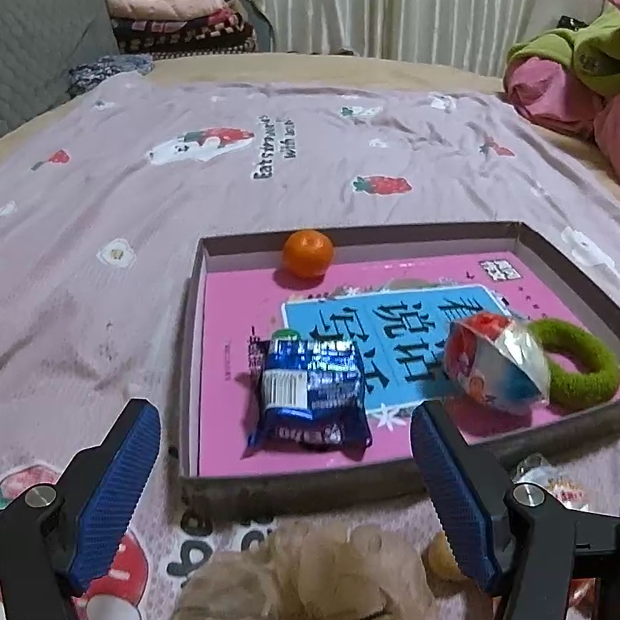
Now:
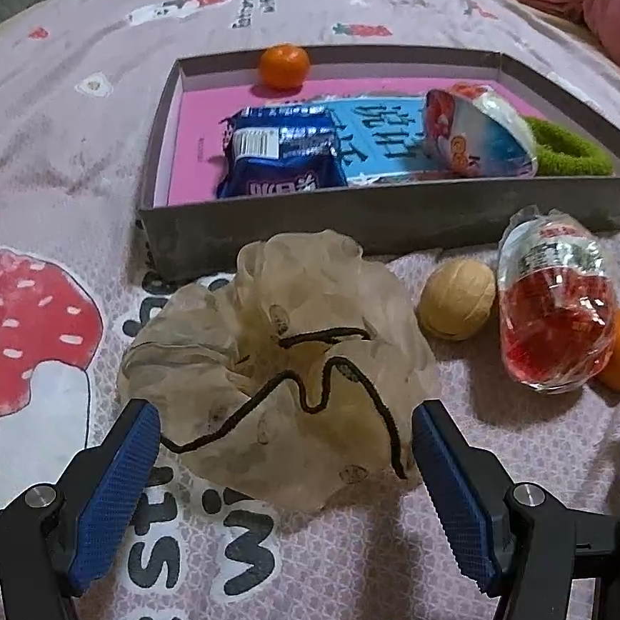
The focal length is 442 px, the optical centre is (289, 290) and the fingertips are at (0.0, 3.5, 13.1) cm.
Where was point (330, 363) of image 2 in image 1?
out of view
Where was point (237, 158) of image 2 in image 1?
[268, 407]
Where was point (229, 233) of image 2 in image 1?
[261, 485]
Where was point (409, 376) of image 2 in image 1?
out of view
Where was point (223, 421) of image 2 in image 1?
out of view
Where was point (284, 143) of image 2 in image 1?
[312, 390]
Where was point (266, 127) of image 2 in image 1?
[294, 369]
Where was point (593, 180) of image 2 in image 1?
[598, 410]
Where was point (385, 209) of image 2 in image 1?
[404, 470]
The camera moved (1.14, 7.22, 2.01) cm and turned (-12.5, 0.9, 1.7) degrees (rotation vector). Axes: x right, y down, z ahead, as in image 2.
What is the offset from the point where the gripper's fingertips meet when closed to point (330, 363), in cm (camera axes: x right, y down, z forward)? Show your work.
Same point in image 1: out of view, so can't triangulate
Depth ≈ 10.9 cm
Right of the camera = (x - centre x) * depth / focal length = (330 - 289) * 10.9 / 442 = 1.0 cm
Down from the camera = (y - centre y) * depth / focal length = (363 - 290) * 10.9 / 442 = 1.8 cm
From the fingertips = (right, down, depth) - fingertips = (1.0, 1.8, 10.9) - (0.0, 3.5, 13.1) = (1.0, -1.7, -2.2) cm
Between the fingers? no
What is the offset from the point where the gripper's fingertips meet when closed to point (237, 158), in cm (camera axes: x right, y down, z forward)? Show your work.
Same point in image 1: (268, 407)
Lens distortion: small
Corrected for the turn = (268, 407) rotated by (12.5, -0.9, -1.7) degrees = (264, 309)
Disparity in y = 309 - 158 = 151 px
Pixels from centre = 309 - 290 = 19 px
Depth = (focal length * move down - pixels from centre * move ahead) / disparity = (442 * 7.22 - 19 * 2.01) / 151 = (3191.24 - 38.19) / 151 = 3153.05 / 151 = 20.9 cm
Right of the camera ≈ -2.6 cm
Down from the camera ≈ -6.5 cm
From the fingertips = (right, down, depth) - fingertips = (-2.6, -6.5, 20.9) - (0.0, 3.5, 13.1) = (-2.6, -10.0, 7.8) cm
Between the fingers? no
